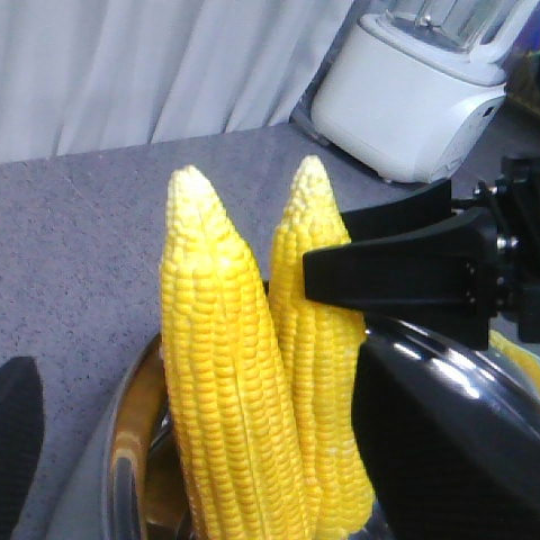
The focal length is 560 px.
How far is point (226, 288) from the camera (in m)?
0.203
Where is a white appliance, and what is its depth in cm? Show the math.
Position in the image: (412, 90)
Opposite edges: (355, 28), (496, 109)
Apparent size = √((496 − 355)² + (109 − 28)²) = 163 px
Actual size ≈ 21.3 cm
Depth = focal length × actual size / apparent size = 560 × 21.3 / 163 = 73.2 cm
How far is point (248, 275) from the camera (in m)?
0.210
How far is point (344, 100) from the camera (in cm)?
76.4
